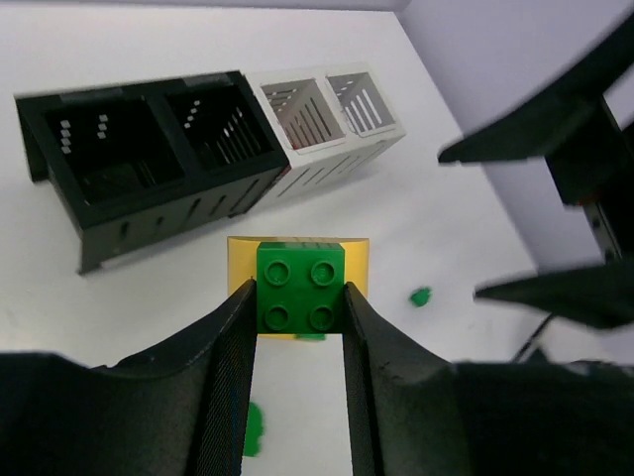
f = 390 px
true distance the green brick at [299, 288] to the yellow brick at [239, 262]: 1.5 inches
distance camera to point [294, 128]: 19.0 inches
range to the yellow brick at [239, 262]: 6.5 inches
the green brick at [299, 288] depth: 5.4 inches
